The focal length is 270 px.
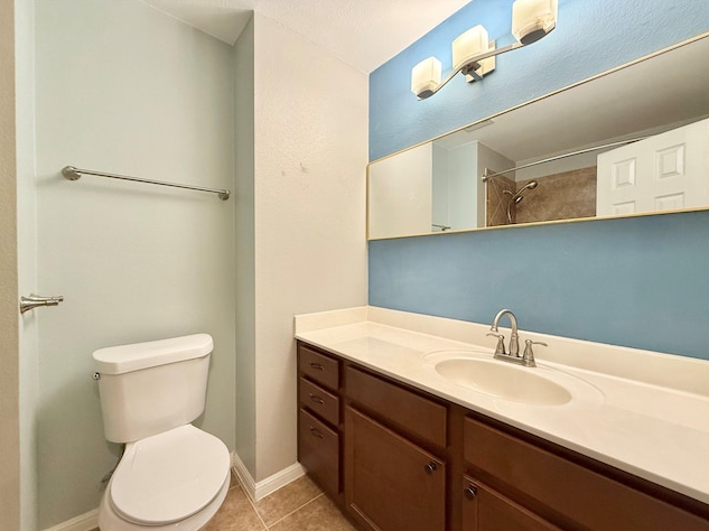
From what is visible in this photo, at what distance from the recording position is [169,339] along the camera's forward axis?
137 centimetres

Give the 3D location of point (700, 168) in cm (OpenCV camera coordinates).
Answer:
(105, -29, 83)

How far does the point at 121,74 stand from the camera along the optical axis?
1315 mm

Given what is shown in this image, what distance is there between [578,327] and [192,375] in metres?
1.71

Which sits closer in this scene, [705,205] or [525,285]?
[705,205]

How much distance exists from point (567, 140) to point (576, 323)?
72 centimetres

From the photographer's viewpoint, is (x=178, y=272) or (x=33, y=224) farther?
(x=178, y=272)

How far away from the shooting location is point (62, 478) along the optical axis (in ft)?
3.89

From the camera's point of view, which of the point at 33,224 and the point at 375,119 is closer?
the point at 33,224

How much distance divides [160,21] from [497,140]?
5.90 feet

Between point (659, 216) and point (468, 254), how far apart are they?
0.66 m

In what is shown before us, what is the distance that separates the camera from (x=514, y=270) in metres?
1.24

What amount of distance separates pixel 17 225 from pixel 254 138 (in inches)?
36.8

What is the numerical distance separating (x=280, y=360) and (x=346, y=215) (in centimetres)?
96

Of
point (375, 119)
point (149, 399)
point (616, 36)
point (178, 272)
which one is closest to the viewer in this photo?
point (616, 36)

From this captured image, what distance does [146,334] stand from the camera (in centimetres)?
137

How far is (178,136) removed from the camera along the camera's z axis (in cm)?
146

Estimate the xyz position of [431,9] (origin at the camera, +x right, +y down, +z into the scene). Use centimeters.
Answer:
(40, -132, 142)

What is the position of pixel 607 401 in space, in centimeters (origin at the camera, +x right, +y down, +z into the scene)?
(76, 41, 81)

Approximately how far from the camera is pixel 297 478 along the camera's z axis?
1549 millimetres

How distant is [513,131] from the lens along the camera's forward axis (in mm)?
1231

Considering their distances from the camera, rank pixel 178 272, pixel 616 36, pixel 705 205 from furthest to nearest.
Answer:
pixel 178 272
pixel 616 36
pixel 705 205

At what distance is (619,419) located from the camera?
71 centimetres
